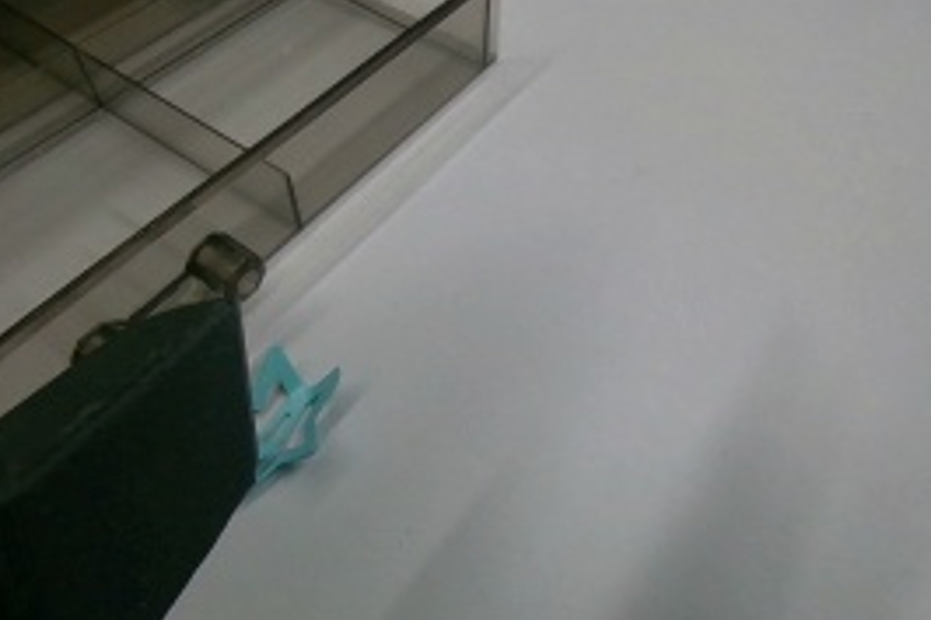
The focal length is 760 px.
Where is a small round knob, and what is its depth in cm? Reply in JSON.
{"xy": [229, 267], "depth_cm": 14.2}
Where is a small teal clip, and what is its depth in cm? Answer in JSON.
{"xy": [288, 411], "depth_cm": 14.6}
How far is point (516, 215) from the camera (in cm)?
18.2
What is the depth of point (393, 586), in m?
0.130
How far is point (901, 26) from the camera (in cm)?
24.4
